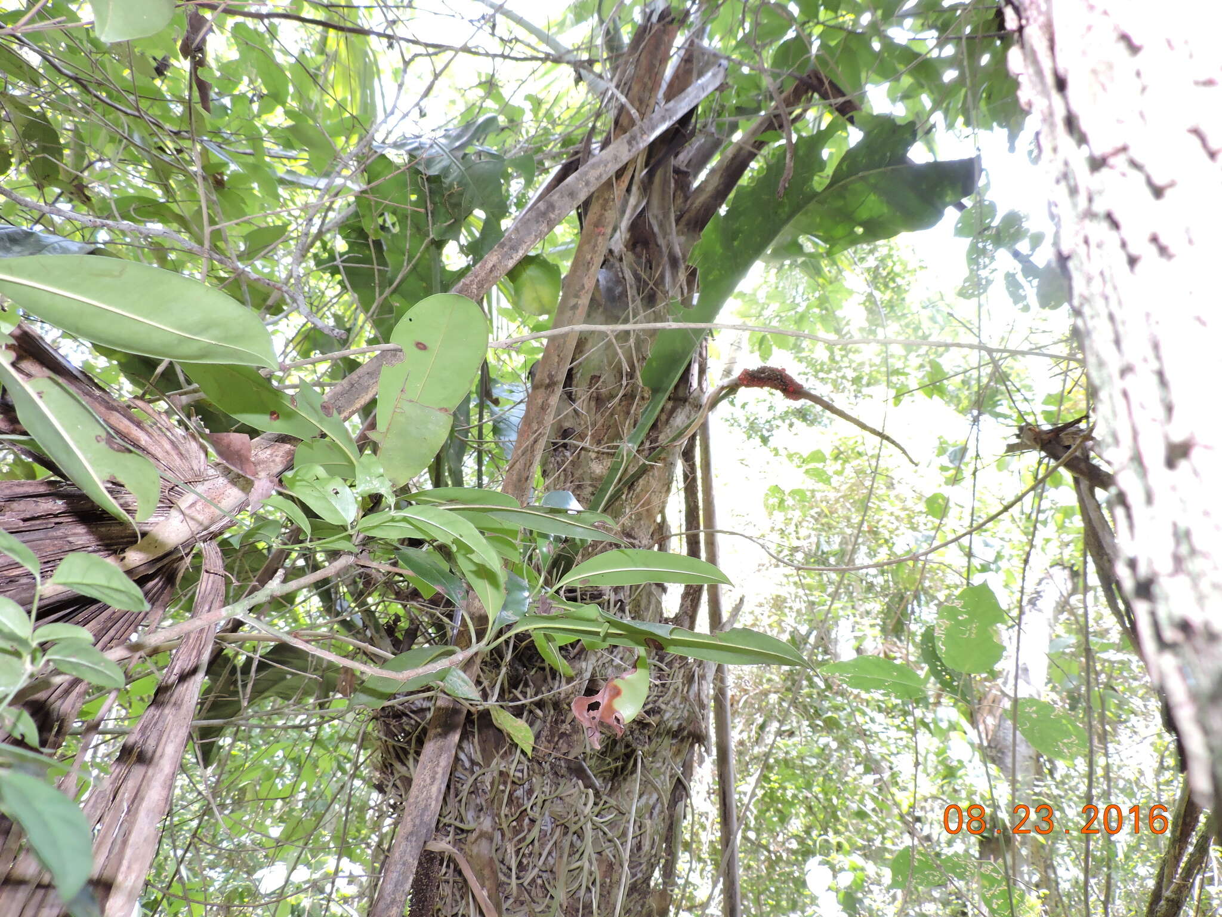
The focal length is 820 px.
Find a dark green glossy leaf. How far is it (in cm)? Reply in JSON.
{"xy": [641, 570], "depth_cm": 69.7}
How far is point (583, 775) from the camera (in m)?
0.99
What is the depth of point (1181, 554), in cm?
29.5
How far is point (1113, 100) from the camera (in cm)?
32.7
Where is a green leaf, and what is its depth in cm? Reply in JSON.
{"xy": [788, 217], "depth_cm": 117.2}
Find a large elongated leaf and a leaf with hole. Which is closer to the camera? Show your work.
Large elongated leaf: at (666, 636), depth: about 66.6 cm
Leaf with hole: at (426, 382), depth: about 60.1 cm
Depths: 60.1 < 66.6
Answer: leaf with hole
